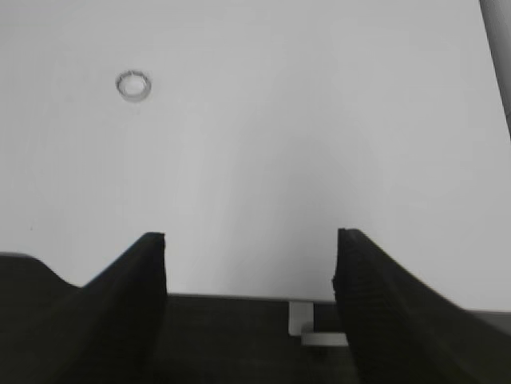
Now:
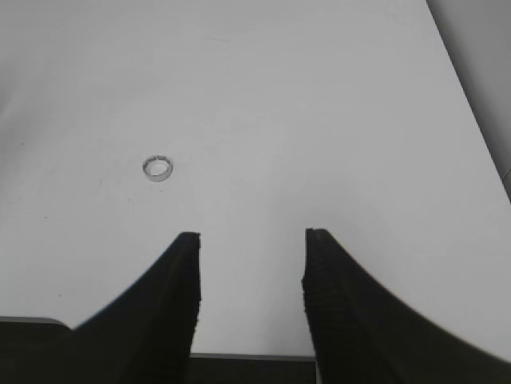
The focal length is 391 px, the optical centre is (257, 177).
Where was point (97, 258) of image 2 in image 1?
[69, 189]
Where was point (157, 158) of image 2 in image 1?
[133, 73]
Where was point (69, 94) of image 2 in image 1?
out of view
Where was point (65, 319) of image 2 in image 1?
[37, 255]
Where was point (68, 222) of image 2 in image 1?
[32, 146]
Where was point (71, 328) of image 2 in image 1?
[44, 264]
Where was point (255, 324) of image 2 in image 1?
[243, 265]
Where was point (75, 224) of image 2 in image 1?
[40, 148]
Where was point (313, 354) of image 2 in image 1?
[302, 296]
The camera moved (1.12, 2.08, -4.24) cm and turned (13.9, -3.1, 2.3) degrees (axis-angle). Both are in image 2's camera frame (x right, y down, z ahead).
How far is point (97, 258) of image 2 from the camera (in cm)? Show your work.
Same point in image 1: (69, 189)
Lens distortion: small
Corrected for the turn = (69, 189) rotated by (-13.9, 3.1, -2.3) degrees = (90, 292)
Parallax in y = 292 - 258 = 34 px
Pixels from centre = 292 - 177 = 115 px
Depth = (focal length * move down - pixels from centre * move ahead) / parallax = (391 * 2.08 - 115 * (-4.24)) / 34 = (813.28 - (-487.6)) / 34 = 1300.88 / 34 = 38.3 cm
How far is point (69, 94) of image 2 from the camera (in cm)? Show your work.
Same point in image 1: out of view, so can't triangulate
Estimated depth ≈ 52.0 cm
